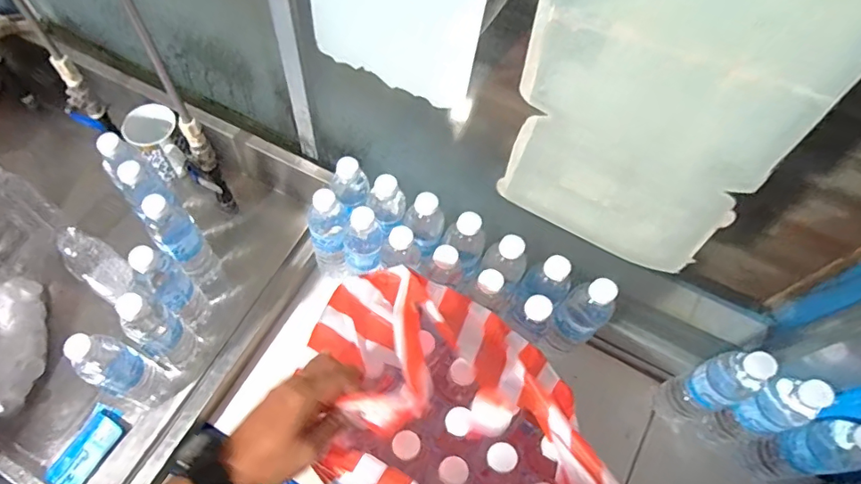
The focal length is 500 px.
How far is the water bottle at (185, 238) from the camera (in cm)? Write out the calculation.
Edge pixels: (148, 194), (211, 282)
Physical size ≈ 15.9 cm
Size in the image = √((211 - 148)² + (282 - 194)²) = 108 px
Depth = focal length × physical size / size in the image = 500 × 15.9 / 108 = 73.6 cm
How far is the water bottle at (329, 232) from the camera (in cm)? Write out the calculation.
Edge pixels: (328, 187), (328, 274)
Physical size ≈ 13.4 cm
Size in the image = 274 - 187 = 87 px
Depth = focal length × physical size / size in the image = 500 × 13.4 / 87 = 77.0 cm
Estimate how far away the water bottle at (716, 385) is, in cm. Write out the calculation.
Edge pixels: (656, 410), (776, 359)
Physical size ≈ 17.5 cm
Size in the image = √((776 - 656)² + (410 - 359)²) = 130 px
Depth = focal length × physical size / size in the image = 500 × 17.5 / 130 = 67.3 cm
